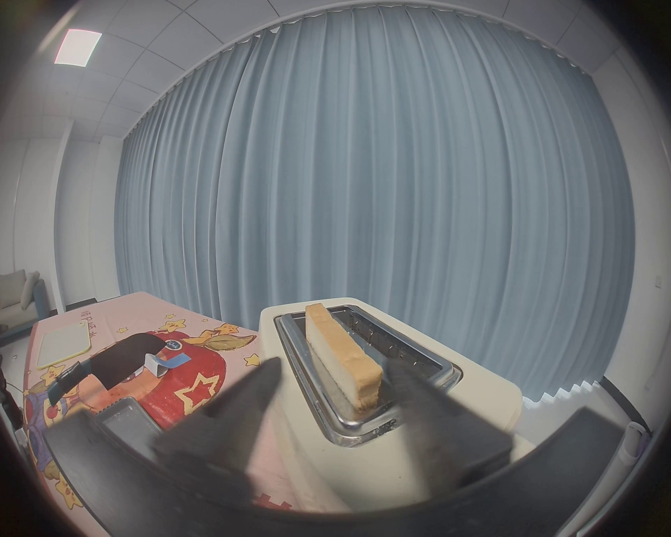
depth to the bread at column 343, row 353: 9 centimetres
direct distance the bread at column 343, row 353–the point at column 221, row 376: 31 centimetres
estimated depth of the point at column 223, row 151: 91 centimetres
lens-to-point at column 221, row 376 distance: 26 centimetres
